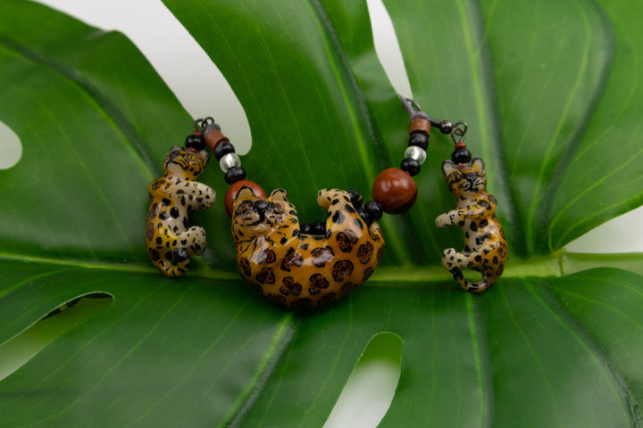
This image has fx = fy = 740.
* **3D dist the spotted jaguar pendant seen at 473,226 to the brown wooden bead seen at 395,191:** 18 mm
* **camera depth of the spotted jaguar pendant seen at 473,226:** 160 mm
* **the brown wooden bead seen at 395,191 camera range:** 162 mm
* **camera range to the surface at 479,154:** 171 mm
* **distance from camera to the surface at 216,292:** 162 mm
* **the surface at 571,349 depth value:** 144 mm
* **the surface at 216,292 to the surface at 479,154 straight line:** 67 mm
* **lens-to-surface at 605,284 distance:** 156 mm
